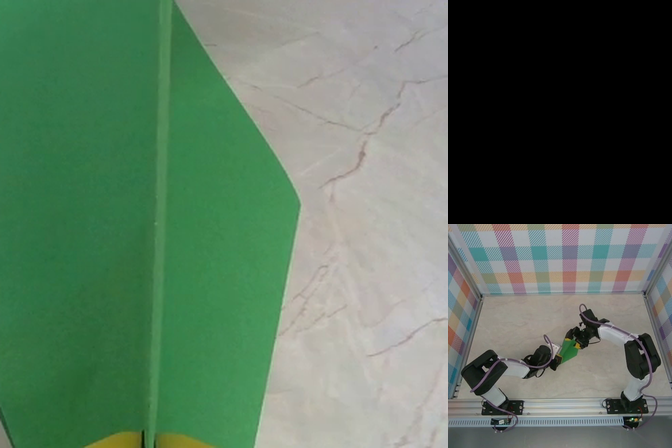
Estimate depth: the thin bright green creased paper @ (58, 208).
A: 357 mm B: 217 mm C: 589 mm D: 131 mm
D
Which is closest to the camera between pixel (167, 306) and pixel (377, 21)?
A: pixel (377, 21) B: pixel (167, 306)
B
What's the distance from my viewpoint to pixel (54, 104)?
A: 304 mm B: 146 mm C: 34 mm D: 70 mm
B
What's the distance to pixel (246, 148) from the camera position?
A: 272 mm B: 165 mm C: 448 mm D: 100 mm
B
